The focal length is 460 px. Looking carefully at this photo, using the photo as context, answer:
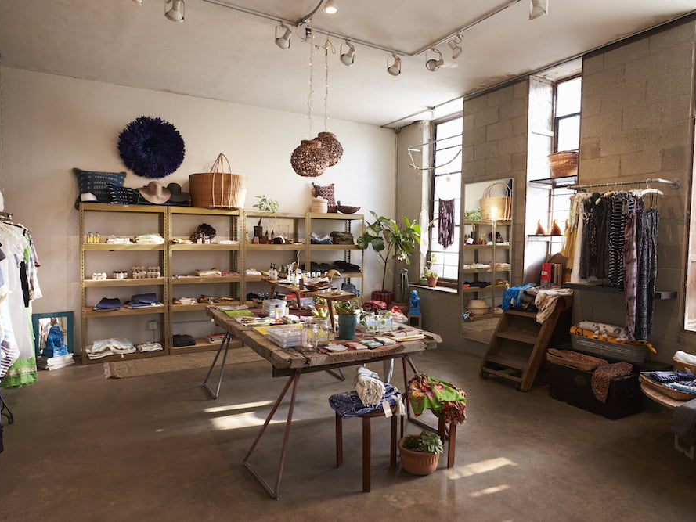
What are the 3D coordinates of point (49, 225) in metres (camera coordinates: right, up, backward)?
(-3.44, 0.42, -5.37)

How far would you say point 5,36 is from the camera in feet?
14.1

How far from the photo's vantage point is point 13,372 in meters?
3.58

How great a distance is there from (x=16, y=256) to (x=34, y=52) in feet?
8.00

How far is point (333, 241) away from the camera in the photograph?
6813mm

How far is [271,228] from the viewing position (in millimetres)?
6554

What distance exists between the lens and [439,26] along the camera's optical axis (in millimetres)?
3951

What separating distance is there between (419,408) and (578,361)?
6.50 feet

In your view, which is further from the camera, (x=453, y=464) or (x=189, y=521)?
(x=453, y=464)

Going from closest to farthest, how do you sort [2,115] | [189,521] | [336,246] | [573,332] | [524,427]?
[189,521] → [524,427] → [573,332] → [2,115] → [336,246]

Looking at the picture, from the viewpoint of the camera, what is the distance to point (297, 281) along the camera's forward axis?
14.0 ft

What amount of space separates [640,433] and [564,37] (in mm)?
3436

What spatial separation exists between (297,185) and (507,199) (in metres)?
3.03

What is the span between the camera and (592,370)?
388 cm

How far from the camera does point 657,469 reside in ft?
9.51

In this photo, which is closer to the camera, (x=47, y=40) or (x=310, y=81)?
(x=47, y=40)

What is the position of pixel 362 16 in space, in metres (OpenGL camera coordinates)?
(0.12, 2.04, -3.79)

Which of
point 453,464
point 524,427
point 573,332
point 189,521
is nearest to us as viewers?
point 189,521

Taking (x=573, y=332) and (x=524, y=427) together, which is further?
(x=573, y=332)

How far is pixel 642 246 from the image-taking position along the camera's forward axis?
369cm

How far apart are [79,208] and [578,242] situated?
17.3 ft

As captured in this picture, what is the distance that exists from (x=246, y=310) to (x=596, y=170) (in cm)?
362

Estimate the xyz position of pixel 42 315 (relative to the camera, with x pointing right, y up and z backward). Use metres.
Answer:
(-3.50, -0.63, -5.33)
